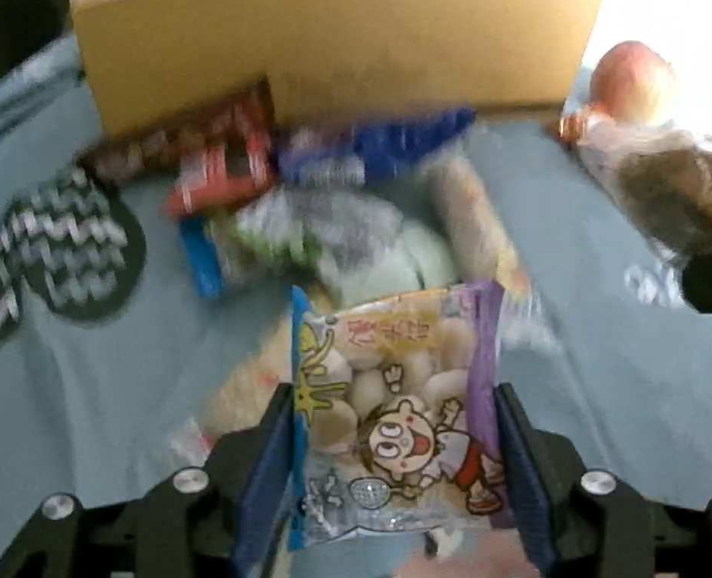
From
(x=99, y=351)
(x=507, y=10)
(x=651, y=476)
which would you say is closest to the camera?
(x=651, y=476)

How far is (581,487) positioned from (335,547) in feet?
0.394

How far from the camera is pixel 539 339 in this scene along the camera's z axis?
8.42 inches

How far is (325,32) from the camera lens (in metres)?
0.229

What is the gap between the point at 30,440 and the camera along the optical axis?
0.172m

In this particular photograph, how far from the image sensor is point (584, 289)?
0.761ft

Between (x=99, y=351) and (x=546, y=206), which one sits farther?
(x=546, y=206)

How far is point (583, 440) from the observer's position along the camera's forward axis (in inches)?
7.23

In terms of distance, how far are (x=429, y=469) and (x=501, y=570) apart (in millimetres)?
97

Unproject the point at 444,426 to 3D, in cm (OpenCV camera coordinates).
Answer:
(1.9, 3.1, 10.1)

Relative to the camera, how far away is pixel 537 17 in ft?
0.798

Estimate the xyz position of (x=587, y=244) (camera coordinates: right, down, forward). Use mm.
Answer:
(135, -26, 250)

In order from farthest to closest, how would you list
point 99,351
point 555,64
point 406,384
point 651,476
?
point 555,64
point 99,351
point 651,476
point 406,384

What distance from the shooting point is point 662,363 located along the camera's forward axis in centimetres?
20.4

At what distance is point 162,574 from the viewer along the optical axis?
0.053m

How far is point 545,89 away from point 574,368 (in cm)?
20.9

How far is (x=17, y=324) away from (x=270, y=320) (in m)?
0.148

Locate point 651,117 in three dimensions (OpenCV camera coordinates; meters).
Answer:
(0.228, -0.134, 0.294)

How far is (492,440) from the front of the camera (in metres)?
0.097

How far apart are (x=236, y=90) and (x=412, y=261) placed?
14.4 cm

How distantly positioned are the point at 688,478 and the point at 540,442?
0.158 m

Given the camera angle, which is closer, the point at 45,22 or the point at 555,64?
the point at 555,64

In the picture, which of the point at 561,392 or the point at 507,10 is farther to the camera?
the point at 507,10
